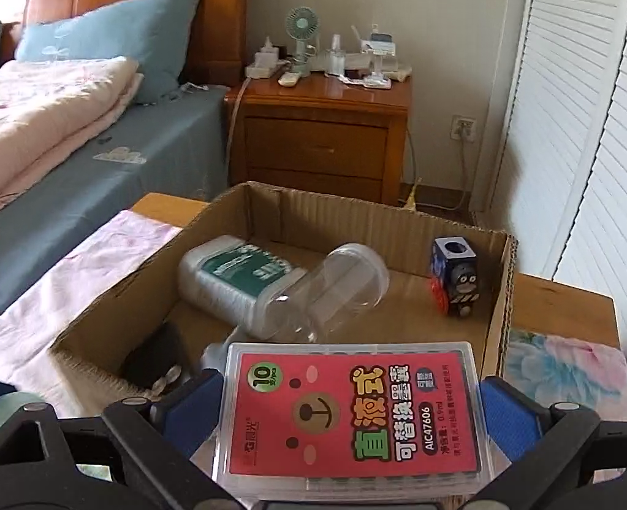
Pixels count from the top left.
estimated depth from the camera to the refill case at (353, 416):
12.7 centimetres
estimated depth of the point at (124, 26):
110.5 centimetres
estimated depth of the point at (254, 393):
13.6 centimetres
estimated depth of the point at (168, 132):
99.6 centimetres
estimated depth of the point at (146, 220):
50.9 centimetres
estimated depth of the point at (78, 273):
43.1 centimetres
